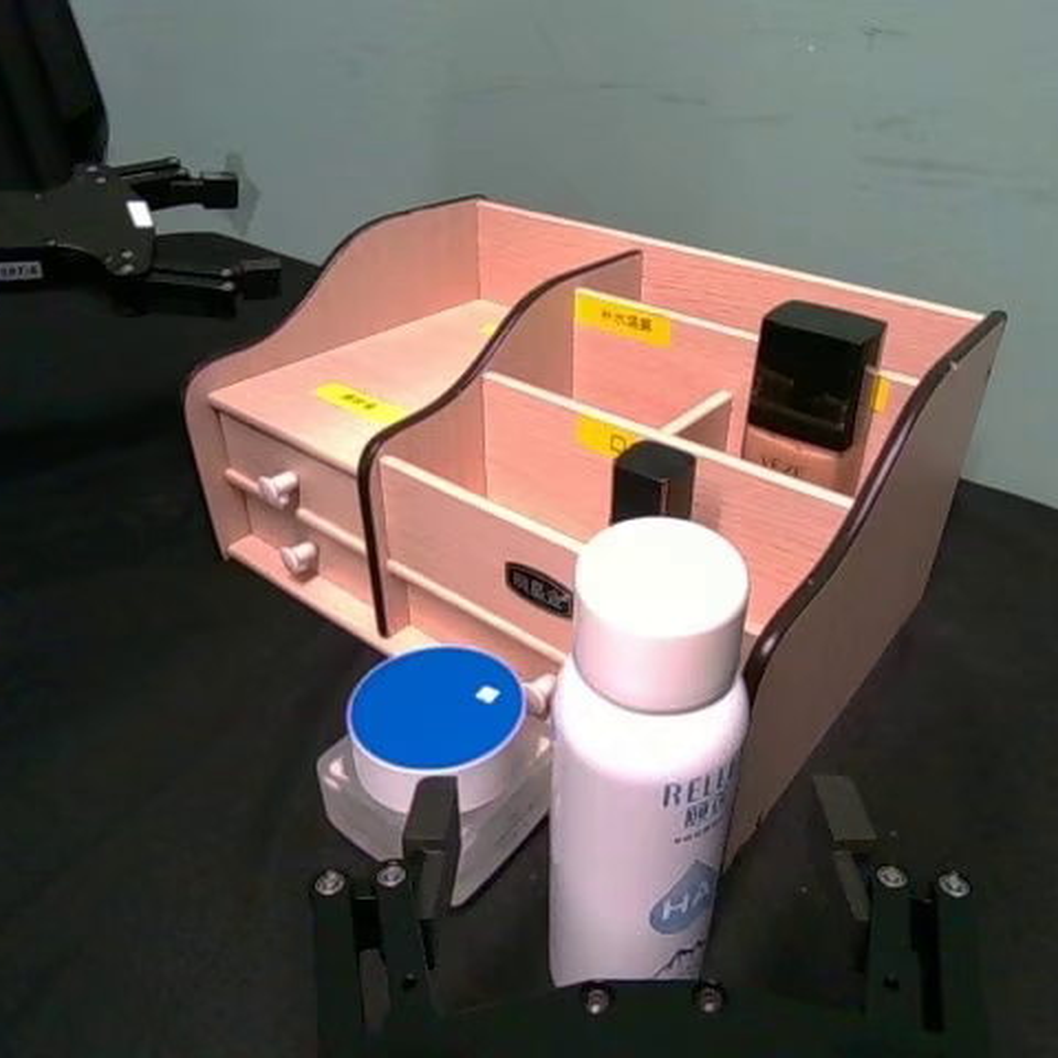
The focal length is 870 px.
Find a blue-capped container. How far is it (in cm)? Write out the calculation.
Pixel: (435, 710)
Edge pixels: (349, 731), (521, 726)
Size in pixels = √((521 - 349)² + (731 - 726)²) = 172 px
Physical size ≈ 5.0 cm
Distance from the camera = focal length · physical size / size in pixels = 870 · 5.0 / 172 = 25.3 cm
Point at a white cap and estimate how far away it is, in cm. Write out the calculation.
Pixel: (660, 583)
Edge pixels: (658, 711), (664, 519)
Size in pixels = √((664 - 658)² + (711 - 519)²) = 192 px
Physical size ≈ 4.0 cm
Distance from the camera = focal length · physical size / size in pixels = 870 · 4.0 / 192 = 18.1 cm
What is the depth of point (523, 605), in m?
0.300
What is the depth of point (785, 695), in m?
0.258
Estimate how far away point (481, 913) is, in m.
0.265
